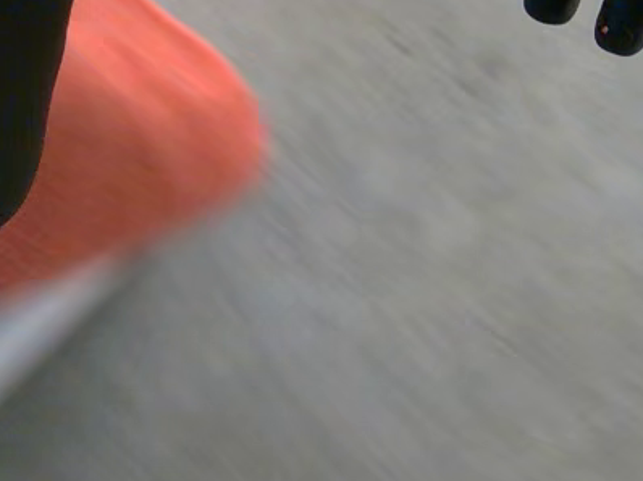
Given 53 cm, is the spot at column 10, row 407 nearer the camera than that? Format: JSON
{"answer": false}
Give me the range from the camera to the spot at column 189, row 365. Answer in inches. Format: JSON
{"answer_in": 29.2}
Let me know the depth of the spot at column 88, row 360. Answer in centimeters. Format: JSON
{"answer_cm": 76.3}
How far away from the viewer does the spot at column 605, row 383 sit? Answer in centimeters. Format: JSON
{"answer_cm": 65.6}
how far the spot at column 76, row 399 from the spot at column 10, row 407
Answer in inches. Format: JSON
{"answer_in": 3.7}
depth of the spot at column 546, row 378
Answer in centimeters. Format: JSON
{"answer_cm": 66.7}
